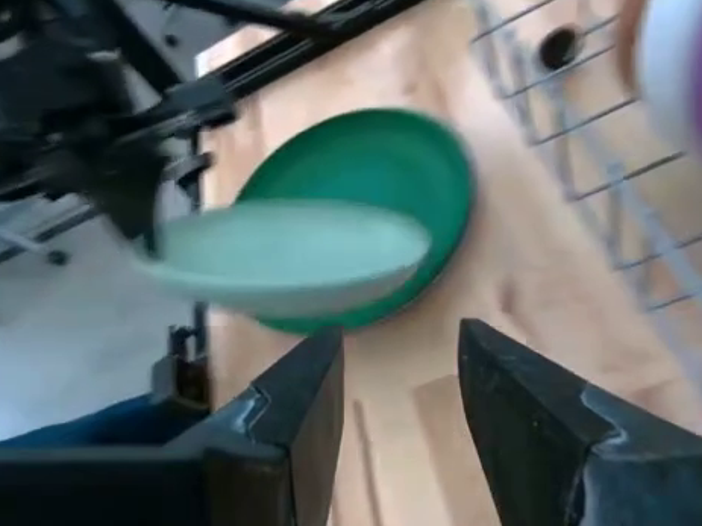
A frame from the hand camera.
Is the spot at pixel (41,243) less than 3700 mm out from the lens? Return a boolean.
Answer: true
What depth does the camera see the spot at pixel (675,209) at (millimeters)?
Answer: 369 mm
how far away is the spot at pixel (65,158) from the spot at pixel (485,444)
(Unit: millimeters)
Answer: 309 mm
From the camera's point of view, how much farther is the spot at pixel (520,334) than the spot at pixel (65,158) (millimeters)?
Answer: 67 mm
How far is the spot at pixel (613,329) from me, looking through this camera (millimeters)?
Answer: 344 mm
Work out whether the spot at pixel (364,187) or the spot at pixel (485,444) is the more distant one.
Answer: the spot at pixel (364,187)
